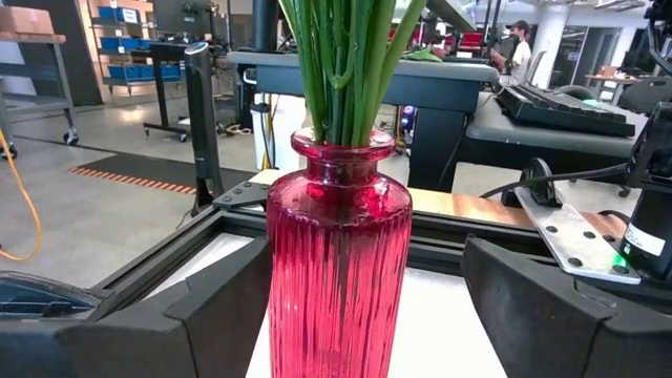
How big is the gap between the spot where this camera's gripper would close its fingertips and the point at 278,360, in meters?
0.052

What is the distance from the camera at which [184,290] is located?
0.070 m

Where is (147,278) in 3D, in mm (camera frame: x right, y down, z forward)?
(-130, 59, 228)

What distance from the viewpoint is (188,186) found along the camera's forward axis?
245.6 centimetres

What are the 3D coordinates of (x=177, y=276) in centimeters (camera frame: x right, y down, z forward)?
(-11.7, 6.2, 24.7)

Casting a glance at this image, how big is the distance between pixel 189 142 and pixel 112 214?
5.086 ft

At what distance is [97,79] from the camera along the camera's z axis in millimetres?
4417

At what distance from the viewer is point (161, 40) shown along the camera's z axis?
3340 millimetres

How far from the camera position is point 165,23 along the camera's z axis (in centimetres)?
312.7

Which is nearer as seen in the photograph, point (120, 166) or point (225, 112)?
point (120, 166)

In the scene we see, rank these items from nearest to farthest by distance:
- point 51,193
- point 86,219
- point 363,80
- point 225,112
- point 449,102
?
point 363,80 < point 449,102 < point 86,219 < point 51,193 < point 225,112

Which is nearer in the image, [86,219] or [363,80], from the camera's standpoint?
[363,80]

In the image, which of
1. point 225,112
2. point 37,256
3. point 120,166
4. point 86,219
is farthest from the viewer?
point 225,112

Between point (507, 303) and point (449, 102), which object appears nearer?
point (507, 303)

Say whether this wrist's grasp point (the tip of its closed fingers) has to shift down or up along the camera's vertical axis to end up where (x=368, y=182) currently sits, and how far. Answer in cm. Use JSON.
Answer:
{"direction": "up", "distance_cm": 2.2}

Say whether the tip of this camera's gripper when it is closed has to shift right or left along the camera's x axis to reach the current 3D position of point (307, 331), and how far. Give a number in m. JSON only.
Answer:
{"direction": "left", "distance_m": 0.020}

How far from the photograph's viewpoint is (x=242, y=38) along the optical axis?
4607 millimetres

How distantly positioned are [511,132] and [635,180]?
0.864 feet

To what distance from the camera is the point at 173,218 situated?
2.032 meters

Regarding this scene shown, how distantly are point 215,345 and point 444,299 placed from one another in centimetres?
20.1

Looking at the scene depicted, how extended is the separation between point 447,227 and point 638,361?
10.48 inches

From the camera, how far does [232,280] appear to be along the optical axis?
7.5 centimetres

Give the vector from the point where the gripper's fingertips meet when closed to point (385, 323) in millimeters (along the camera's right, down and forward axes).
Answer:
(6, 25, 4)

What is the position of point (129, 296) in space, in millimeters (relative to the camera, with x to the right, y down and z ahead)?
(-133, 66, 213)

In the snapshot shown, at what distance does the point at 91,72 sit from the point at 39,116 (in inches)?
37.65

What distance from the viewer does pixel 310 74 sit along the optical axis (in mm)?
96
